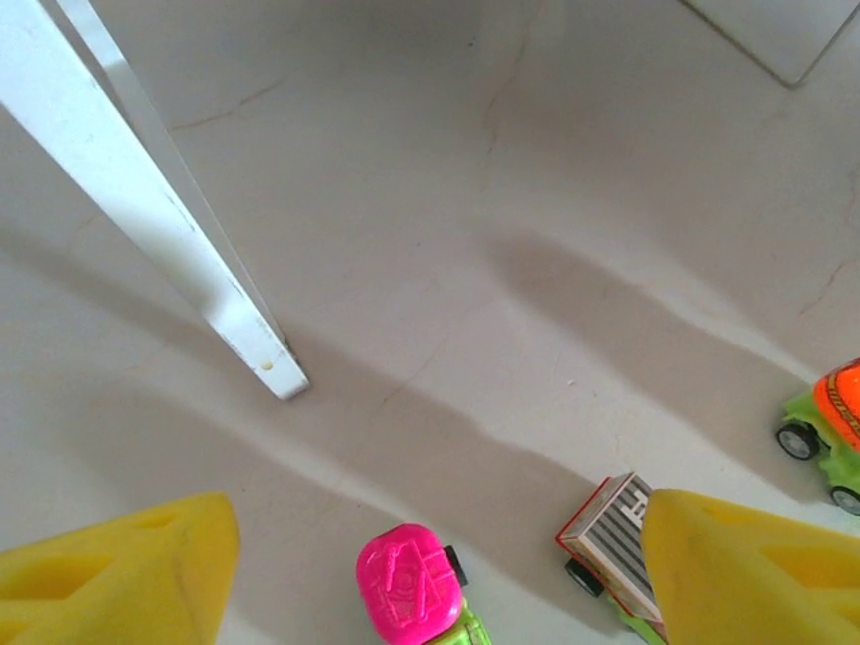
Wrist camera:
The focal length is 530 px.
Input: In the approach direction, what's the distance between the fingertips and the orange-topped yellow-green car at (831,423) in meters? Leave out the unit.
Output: 0.070
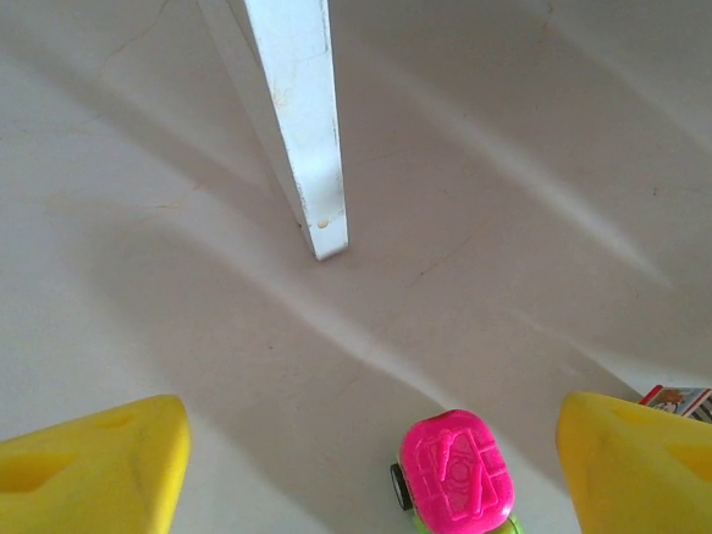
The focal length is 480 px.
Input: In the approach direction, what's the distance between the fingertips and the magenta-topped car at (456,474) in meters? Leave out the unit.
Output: 0.013
